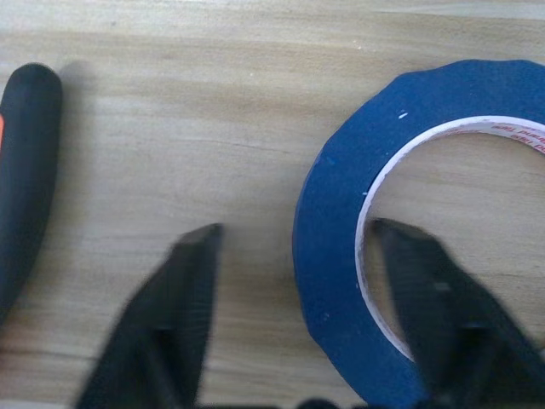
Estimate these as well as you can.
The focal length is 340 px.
Give me the range from the camera to the blue tape @ x=341, y=256. A rough figure will do.
Answer: 0.10 m.
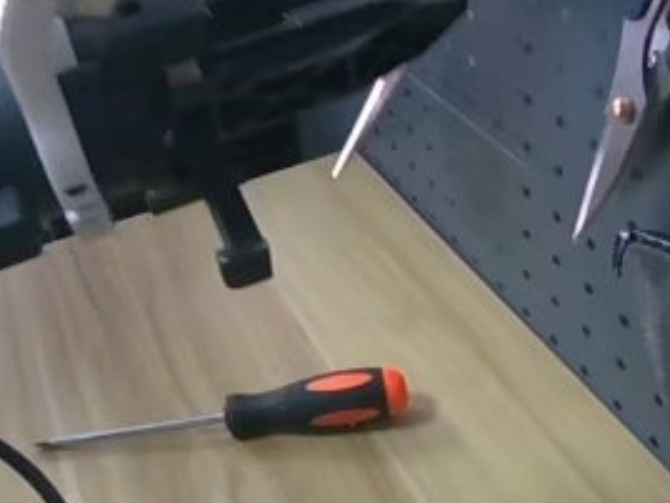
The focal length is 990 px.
Give me the range from the camera to the orange-and-black screwdriver @ x=253, y=406. A rough figure will do.
Answer: 0.46 m.
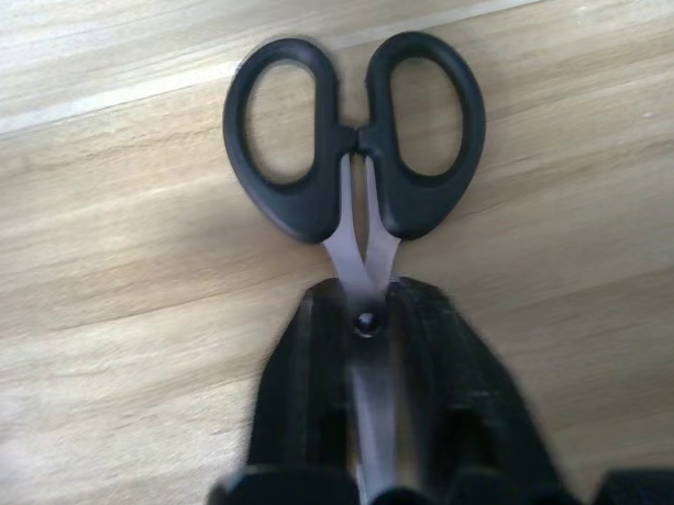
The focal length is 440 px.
Give me the range from the camera to the surface at x=378, y=324. A rough figure will do.
Answer: 0.10 m.
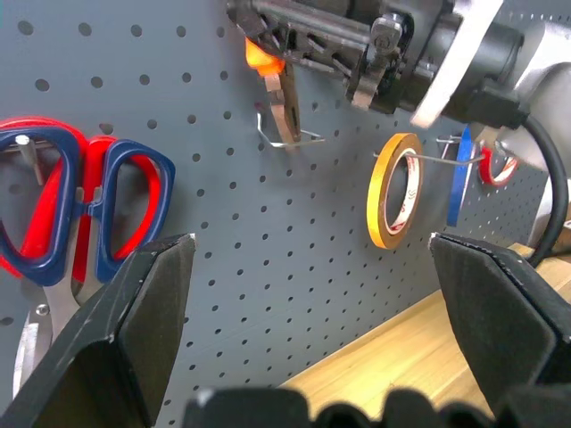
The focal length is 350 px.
Give me the range from the camera to the surface at x=192, y=141. A rough figure will do.
Answer: 0.23 m.
